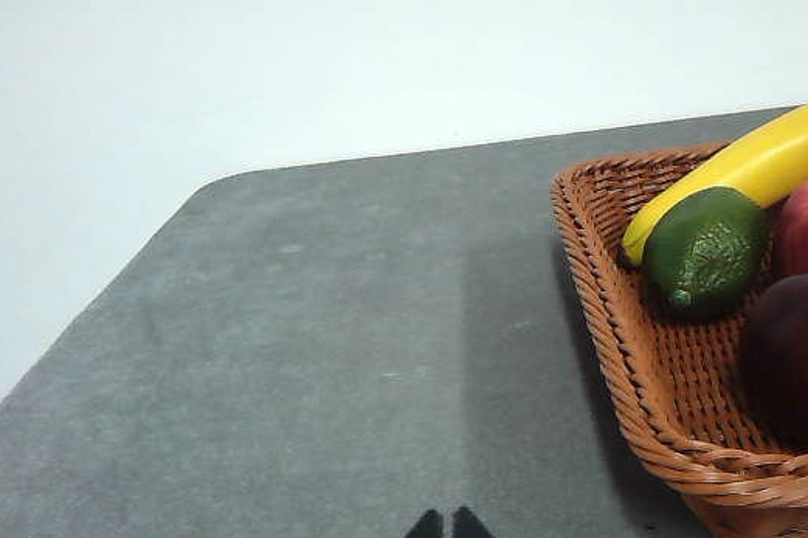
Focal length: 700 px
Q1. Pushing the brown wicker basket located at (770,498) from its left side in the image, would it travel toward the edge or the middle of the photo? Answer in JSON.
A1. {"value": "the edge"}

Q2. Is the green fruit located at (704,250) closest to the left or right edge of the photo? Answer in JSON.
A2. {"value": "right"}

